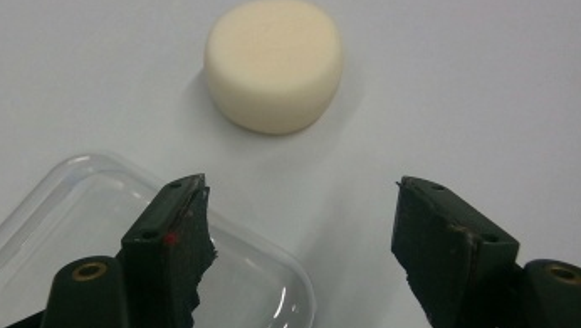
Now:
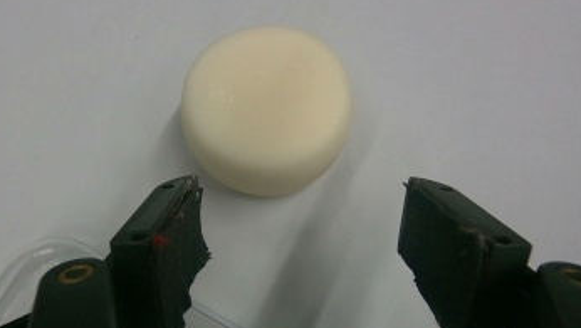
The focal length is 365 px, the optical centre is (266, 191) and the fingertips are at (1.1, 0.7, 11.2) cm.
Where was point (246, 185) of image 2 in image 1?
[254, 123]
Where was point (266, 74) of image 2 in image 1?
[274, 36]
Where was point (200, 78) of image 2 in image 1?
[221, 38]
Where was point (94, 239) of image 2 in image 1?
[129, 153]
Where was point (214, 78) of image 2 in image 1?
[232, 38]
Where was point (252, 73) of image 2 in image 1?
[264, 35]
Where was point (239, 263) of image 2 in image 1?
[246, 192]
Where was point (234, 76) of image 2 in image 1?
[248, 37]
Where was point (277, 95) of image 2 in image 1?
[283, 50]
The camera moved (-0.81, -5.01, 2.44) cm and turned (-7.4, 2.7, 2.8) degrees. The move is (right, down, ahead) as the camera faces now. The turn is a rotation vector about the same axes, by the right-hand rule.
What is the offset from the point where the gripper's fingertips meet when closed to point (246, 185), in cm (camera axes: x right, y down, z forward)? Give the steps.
Match in image 1: (254, 123)
Lens distortion: small
Without the rotation = (254, 123) rotated by (7.4, -2.7, -2.8) degrees = (231, 74)
Parallax in y = 74 − 185 = -111 px
Pixels from centre = 74 − 191 = -117 px
Depth = (focal length × move down − pixels from centre × move ahead) ÷ parallax = (365 × (-5.01) − (-117) × 2.44) ÷ (-111) = (-1828.65 − (-285.48)) ÷ (-111) = -1543.17 ÷ (-111) = 13.9 cm
Right of the camera = (x − centre x) × depth ÷ focal length = (246 − 266) × 13.9 ÷ 365 = -0.8 cm
Down from the camera = (y − centre y) × depth ÷ focal length = (185 − 191) × 13.9 ÷ 365 = -0.2 cm
From the fingertips = (right, down, depth) − fingertips = (-0.8, -0.2, 13.9) − (1.1, 0.7, 11.2) = (-1.9, -0.9, 2.7) cm
Between the fingers? no
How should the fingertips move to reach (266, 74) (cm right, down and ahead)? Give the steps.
Match in image 1: (274, 36)
Lens distortion: small
Without the rotation = (274, 36) rotated by (7.4, -2.7, -2.8) degrees = (247, -23)
Parallax in y = -23 − 74 = -97 px
Pixels from centre = -23 − 191 = -214 px
Depth = (focal length × move down − pixels from centre × move ahead) ÷ parallax = (365 × (-5.01) − (-214) × 2.44) ÷ (-97) = (-1828.65 − (-522.16)) ÷ (-97) = -1306.49 ÷ (-97) = 13.5 cm
Right of the camera = (x − centre x) × depth ÷ focal length = (266 − 266) × 13.5 ÷ 365 = 0.0 cm
Down from the camera = (y − centre y) × depth ÷ focal length = (74 − 191) × 13.5 ÷ 365 = -4.3 cm
From the fingertips = (right, down, depth) − fingertips = (0.0, -4.3, 13.5) − (1.1, 0.7, 11.2) = (-1.1, -5.0, 2.3) cm
Between the fingers? no
